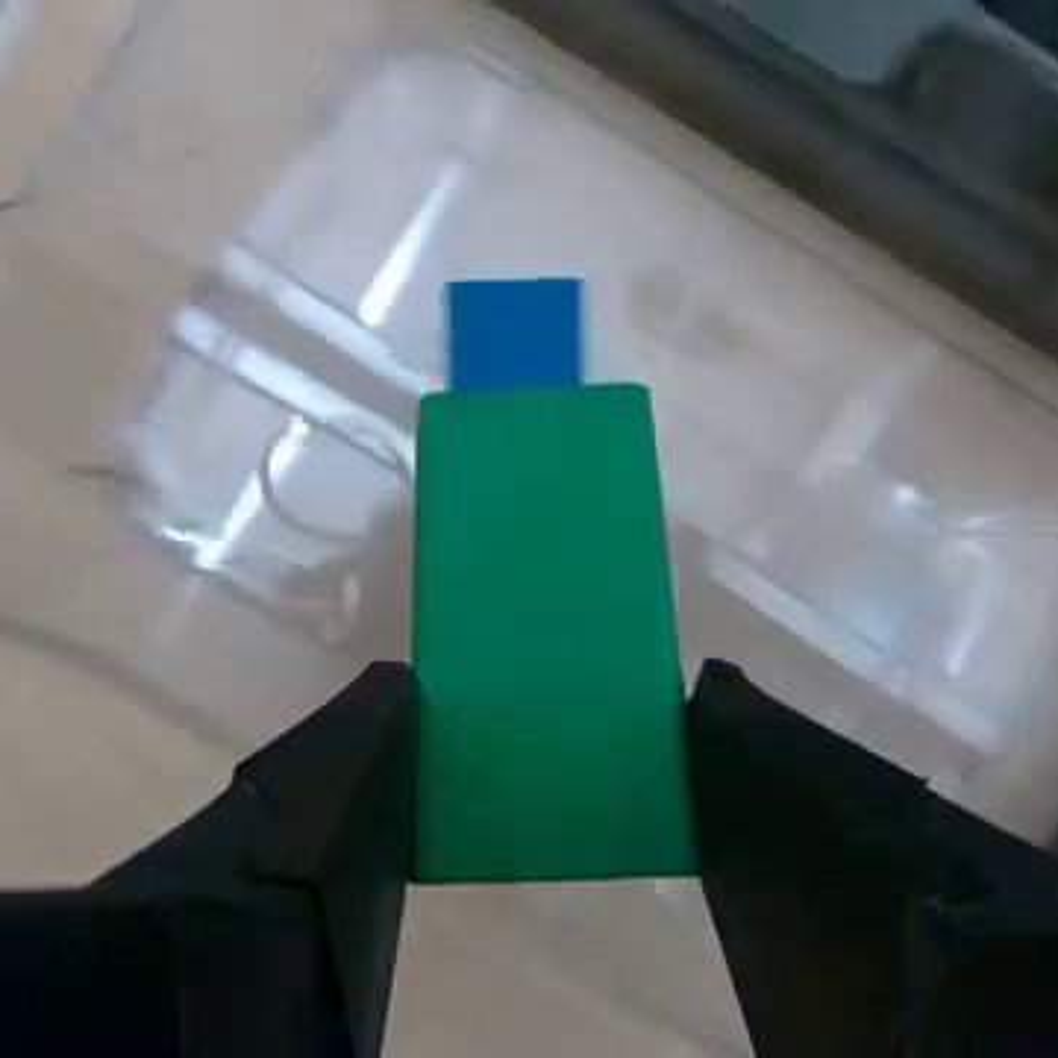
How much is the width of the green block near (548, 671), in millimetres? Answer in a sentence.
To grasp the green block near (548, 671), the gripper must open about 28 millimetres.
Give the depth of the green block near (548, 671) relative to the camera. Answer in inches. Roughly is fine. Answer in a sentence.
The green block near (548, 671) lies at roughly 4 inches from the camera.
